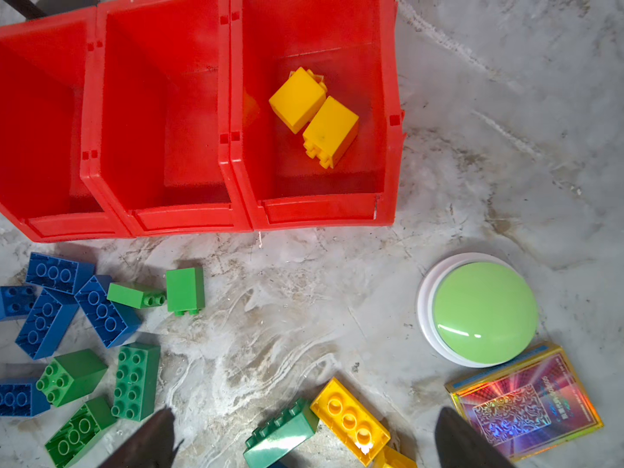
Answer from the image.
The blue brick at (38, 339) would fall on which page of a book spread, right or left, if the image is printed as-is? Left.
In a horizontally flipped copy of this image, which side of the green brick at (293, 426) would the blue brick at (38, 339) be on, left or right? Right.
